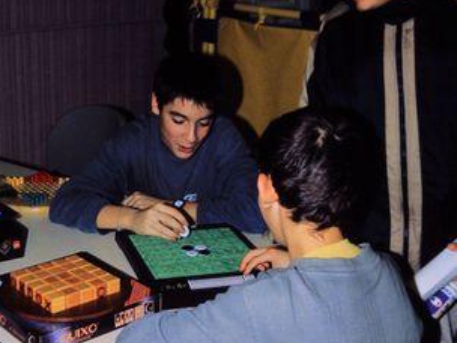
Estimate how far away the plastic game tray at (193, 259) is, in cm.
155.2
